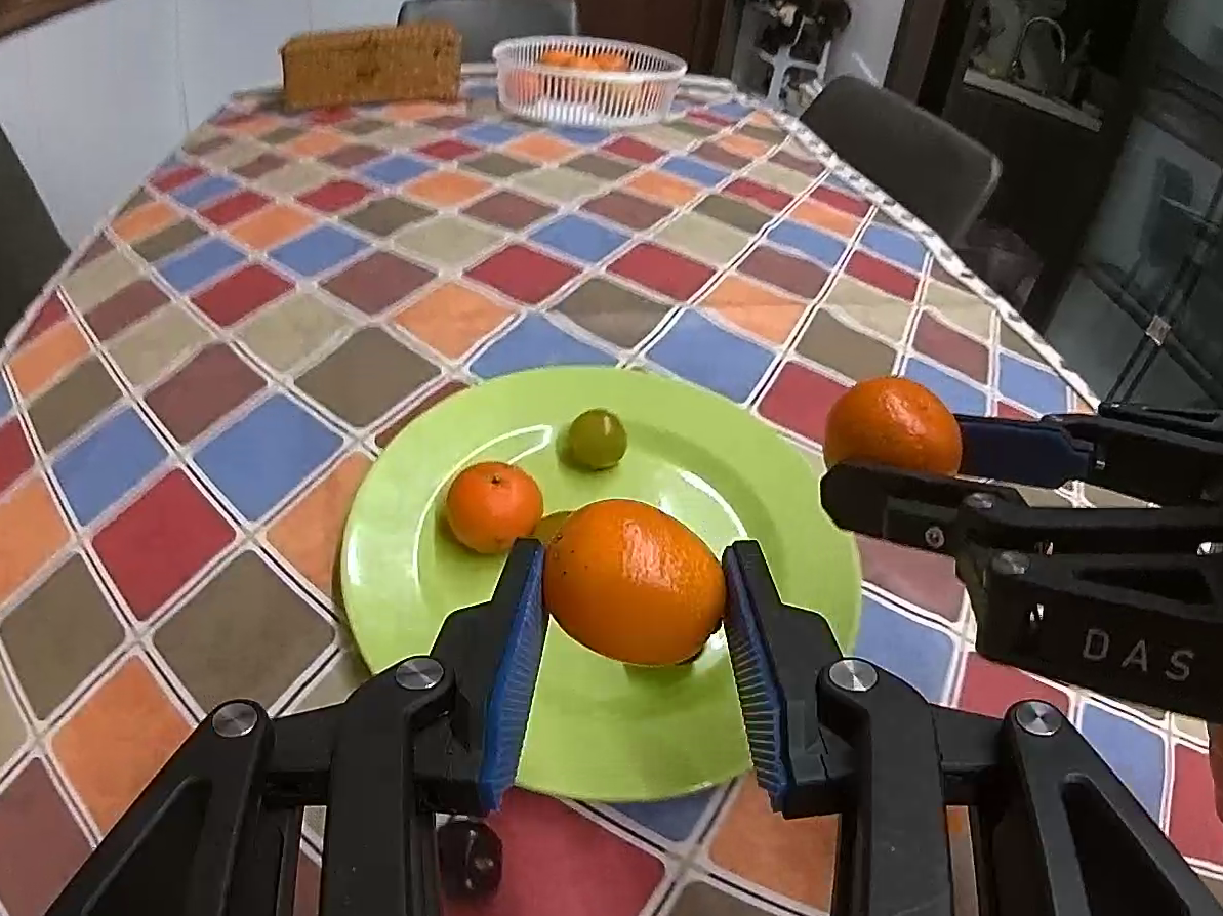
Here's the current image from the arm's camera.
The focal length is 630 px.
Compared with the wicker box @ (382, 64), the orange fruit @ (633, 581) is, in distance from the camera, closer.
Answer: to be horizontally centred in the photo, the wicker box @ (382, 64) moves right.
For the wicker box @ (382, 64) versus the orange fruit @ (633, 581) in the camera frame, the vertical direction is up.
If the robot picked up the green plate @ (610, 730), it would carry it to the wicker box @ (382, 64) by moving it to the left in the frame.
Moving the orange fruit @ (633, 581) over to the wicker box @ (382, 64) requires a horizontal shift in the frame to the left.
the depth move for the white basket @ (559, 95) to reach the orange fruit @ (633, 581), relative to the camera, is closer
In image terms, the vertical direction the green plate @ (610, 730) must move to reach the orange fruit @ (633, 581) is up.
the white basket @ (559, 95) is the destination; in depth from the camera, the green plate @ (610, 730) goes farther
